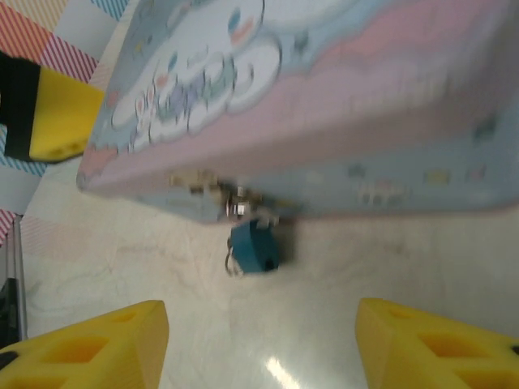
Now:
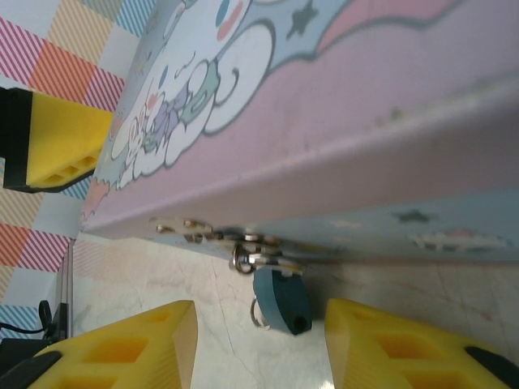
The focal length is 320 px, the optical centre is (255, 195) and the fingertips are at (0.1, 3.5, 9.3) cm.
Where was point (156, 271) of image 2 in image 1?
[127, 240]
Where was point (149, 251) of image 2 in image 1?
[119, 222]
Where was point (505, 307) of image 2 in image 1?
[410, 245]
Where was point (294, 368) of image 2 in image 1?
[262, 304]
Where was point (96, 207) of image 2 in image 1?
[102, 169]
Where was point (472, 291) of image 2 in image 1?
[391, 237]
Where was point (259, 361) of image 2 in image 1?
[231, 303]
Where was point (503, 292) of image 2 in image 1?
[410, 236]
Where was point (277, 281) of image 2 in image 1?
[253, 231]
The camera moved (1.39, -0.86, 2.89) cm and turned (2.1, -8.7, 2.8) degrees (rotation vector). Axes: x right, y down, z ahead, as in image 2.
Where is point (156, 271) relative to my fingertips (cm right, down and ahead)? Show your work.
In image 1: (127, 240)
Lens distortion: small
With the camera's turn undone = (127, 240) rotated by (-2.1, 8.7, -2.8) degrees = (182, 254)
Disparity in x = 182 − 156 = 26 px
Pixels from centre = 182 − 255 = -73 px
Depth = (focal length × move right − pixels from centre × move ahead) / disparity = (320 × 1.39 − (-73) × 2.89) / 26 = (444.8 − (-210.97)) / 26 = 655.77 / 26 = 25.2 cm
Right of the camera ≈ -7.9 cm
Down from the camera ≈ 6.1 cm
From the fingertips = (right, down, depth) − fingertips = (-7.9, 6.1, 25.2) − (0.1, 3.5, 9.3) = (-8.0, 2.6, 15.9) cm
Between the fingers? no
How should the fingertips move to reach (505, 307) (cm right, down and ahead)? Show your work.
In image 1: (410, 245)
Lens distortion: small
With the camera's turn undone = (410, 245) rotated by (-2.1, 8.7, -2.8) degrees = (479, 253)
Disparity in y = 253 − 307 = -54 px
Pixels from centre = 253 − 195 = 58 px
Depth = (focal length × move down − pixels from centre × move ahead) / disparity = (320 × (-0.86) − 58 × 2.89) / (-54) = (-275.2 − 167.62) / (-54) = -442.82 / (-54) = 8.2 cm
Right of the camera = (x − centre x) × depth / focal length = (505 − 255) × 8.2 / 320 = 6.4 cm
Down from the camera = (y − centre y) × depth / focal length = (307 − 195) × 8.2 / 320 = 2.9 cm
From the fingertips = (right, down, depth) − fingertips = (6.4, 2.9, 8.2) − (0.1, 3.5, 9.3) = (6.3, -0.6, -1.1) cm
Between the fingers? no
